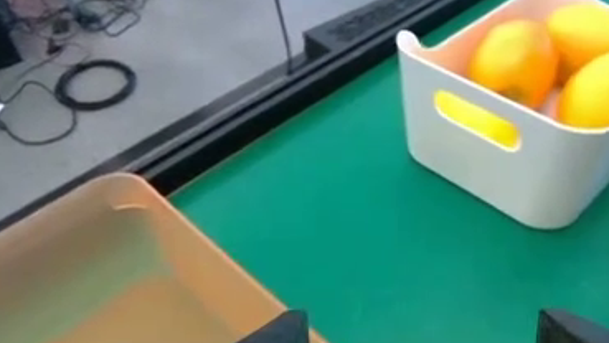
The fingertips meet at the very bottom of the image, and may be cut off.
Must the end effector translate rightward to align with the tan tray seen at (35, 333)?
no
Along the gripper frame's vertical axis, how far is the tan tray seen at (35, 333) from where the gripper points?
down by 7.6 cm
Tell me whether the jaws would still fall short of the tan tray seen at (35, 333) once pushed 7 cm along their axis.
yes
